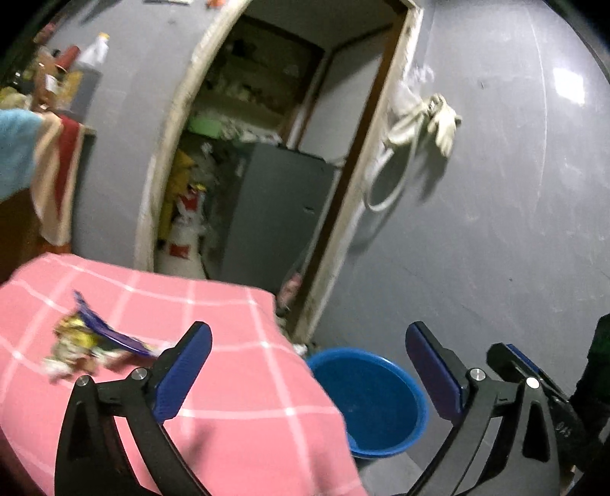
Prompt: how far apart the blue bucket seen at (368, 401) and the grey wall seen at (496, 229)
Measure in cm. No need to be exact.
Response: 60 cm.

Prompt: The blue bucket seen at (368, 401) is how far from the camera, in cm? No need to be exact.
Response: 49 cm.

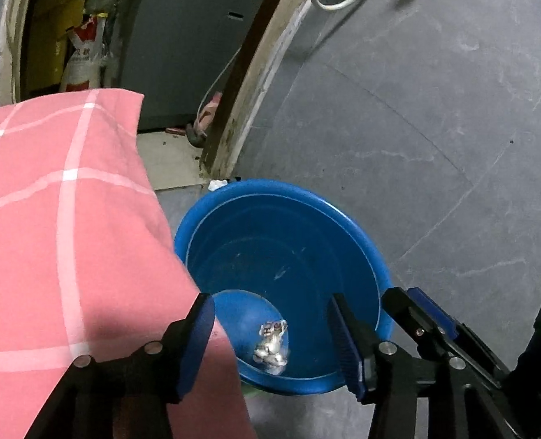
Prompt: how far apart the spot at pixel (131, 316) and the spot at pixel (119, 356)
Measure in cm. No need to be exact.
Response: 2 cm.

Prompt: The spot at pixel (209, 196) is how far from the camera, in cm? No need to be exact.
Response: 29 cm.

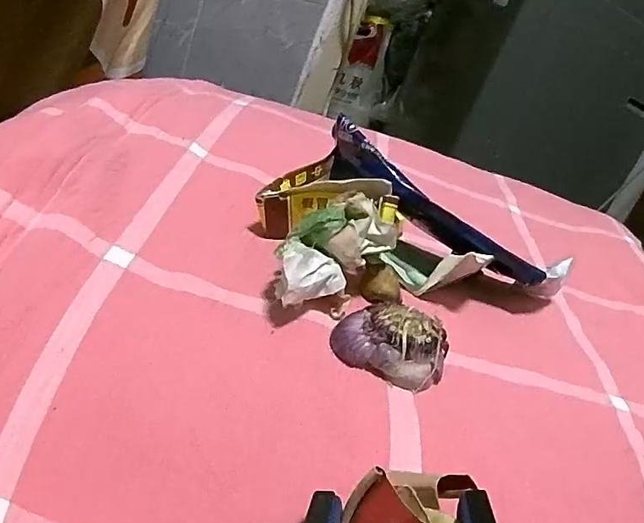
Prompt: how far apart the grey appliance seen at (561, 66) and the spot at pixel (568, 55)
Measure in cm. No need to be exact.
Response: 3 cm.

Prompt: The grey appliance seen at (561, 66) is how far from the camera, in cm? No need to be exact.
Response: 101 cm.

